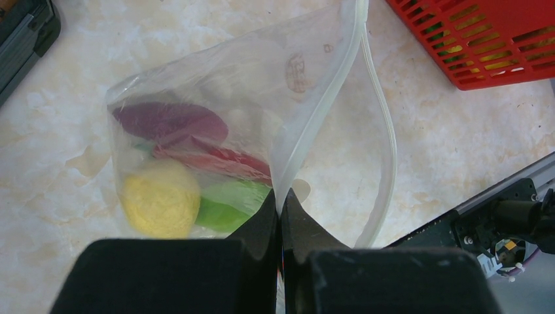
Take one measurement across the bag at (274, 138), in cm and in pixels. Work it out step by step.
Physical size ≈ 36.5 cm
Opposite edges: (115, 170), (389, 116)
Apparent size = √((389 − 115)² + (170 − 116)²) = 279 px
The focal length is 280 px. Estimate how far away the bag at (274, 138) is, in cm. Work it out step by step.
Depth = focal length × physical size ÷ apparent size = 280 × 36.5 ÷ 279 = 36.6 cm
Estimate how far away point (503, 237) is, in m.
0.458
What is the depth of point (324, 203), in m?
0.382
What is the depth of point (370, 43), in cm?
41.7
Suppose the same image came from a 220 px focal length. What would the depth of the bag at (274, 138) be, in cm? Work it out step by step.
Depth = focal length × physical size ÷ apparent size = 220 × 36.5 ÷ 279 = 28.8 cm
